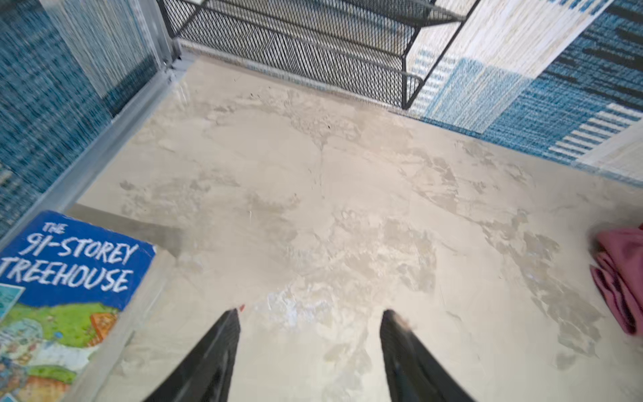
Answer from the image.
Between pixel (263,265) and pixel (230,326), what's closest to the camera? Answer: pixel (230,326)
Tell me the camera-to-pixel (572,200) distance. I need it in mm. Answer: about 399 mm
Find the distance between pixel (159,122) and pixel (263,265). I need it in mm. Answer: about 245 mm
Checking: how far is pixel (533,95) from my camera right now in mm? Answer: about 394 mm
